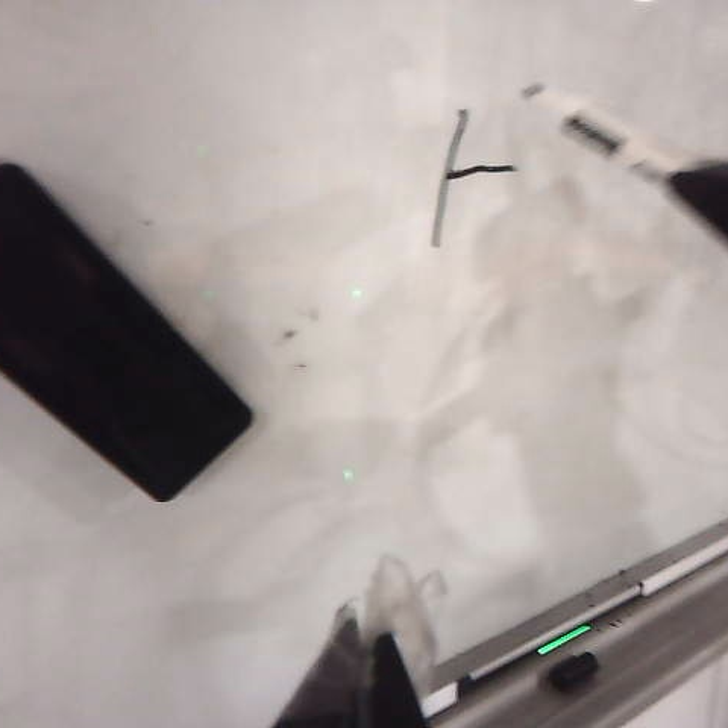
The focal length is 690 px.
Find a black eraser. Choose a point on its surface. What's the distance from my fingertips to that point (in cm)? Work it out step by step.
Where the fingertips would meet: at (361, 641), depth ≈ 9.5 cm
Black eraser: at (575, 668), depth ≈ 46.8 cm
Forward = object depth − fingertip depth = 46.8 − 9.5 = 37.3 cm
Right of the fingertips ≈ 10.9 cm
Down from the fingertips ≈ 16.7 cm
Straight-line distance = √(forward² + right² + down²) = √(37.3² + 10.9² + 16.7²) = 42.3 cm
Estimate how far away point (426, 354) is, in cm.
34.7
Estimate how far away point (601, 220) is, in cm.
39.6
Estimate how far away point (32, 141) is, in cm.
22.4
